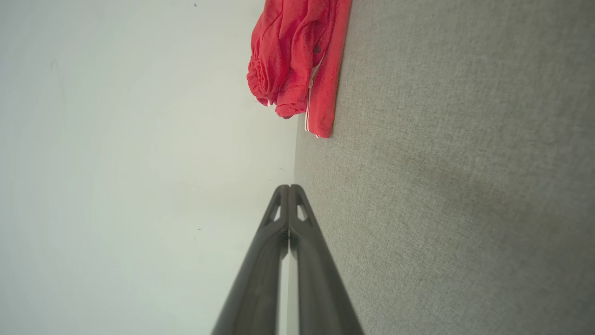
By my estimate, pixel <206, 40> is 19.2 inches from the camera.
The image puts pixel <181, 106> at a depth of 20.4 inches.
By my estimate, pixel <192, 76> is 19.9 inches from the camera.
Seen from the camera, pixel <169, 172> lies at a depth of 22.0 inches.
